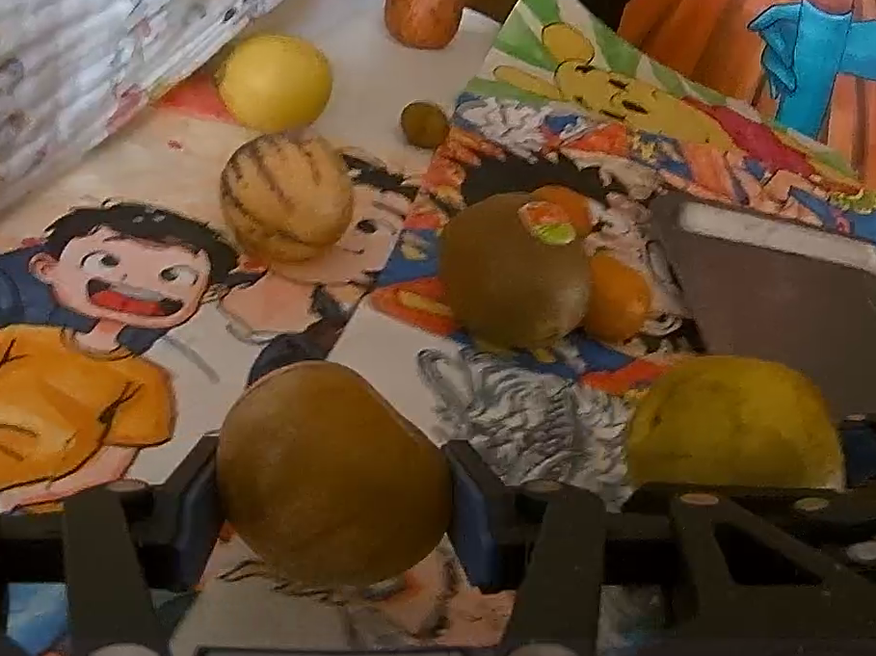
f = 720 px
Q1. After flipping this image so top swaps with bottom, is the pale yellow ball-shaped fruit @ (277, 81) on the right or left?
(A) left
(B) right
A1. A

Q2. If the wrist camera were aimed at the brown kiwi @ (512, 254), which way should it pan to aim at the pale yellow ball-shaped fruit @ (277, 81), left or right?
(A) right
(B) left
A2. B

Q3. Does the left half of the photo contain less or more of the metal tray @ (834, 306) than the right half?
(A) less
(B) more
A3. A

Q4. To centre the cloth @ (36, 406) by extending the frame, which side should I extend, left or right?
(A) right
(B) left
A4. B

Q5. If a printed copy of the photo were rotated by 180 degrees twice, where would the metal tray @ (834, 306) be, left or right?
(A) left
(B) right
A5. B

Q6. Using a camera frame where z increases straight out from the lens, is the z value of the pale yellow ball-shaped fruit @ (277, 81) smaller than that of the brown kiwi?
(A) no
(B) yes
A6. A

